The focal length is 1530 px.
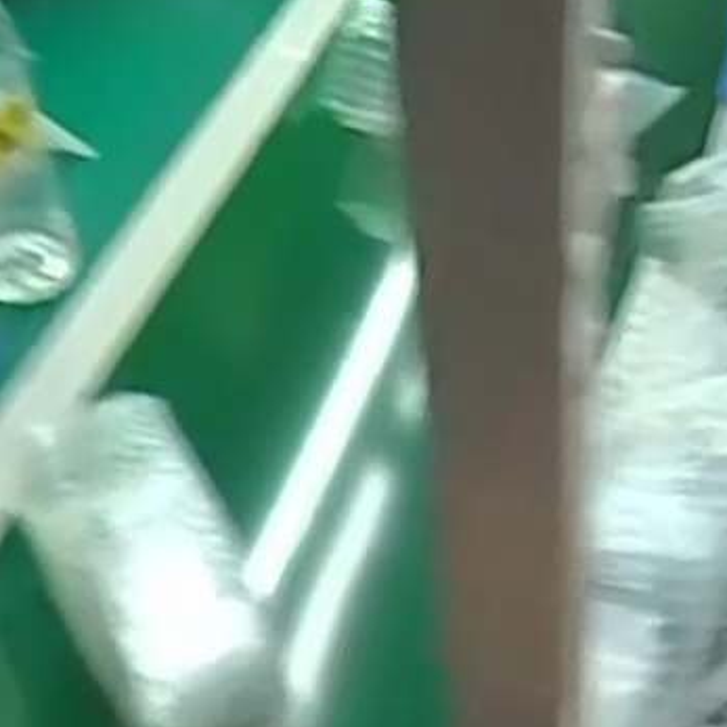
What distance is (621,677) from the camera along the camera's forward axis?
59.5 cm

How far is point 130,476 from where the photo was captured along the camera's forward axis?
0.734 m

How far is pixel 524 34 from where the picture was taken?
0.326 m

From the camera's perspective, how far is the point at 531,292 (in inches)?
14.03

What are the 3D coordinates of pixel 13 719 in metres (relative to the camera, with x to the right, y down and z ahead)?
(-0.187, 0.191, 0.824)

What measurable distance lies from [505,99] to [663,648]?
352 millimetres

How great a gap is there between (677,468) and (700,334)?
5.73 inches

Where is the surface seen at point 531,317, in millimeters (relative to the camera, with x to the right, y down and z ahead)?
(40, -11, 364)

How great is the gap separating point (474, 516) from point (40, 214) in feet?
1.920

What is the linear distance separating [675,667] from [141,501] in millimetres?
265

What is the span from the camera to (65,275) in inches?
37.86

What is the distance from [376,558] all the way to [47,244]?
1.359ft

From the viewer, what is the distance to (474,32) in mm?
319

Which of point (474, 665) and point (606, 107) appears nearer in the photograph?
point (474, 665)

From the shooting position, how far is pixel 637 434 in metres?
0.704

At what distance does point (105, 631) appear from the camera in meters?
0.688

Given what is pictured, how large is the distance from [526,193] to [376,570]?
0.320 metres

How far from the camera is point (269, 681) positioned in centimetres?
65.8

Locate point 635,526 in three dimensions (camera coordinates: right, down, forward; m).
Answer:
(0.111, 0.066, 0.615)
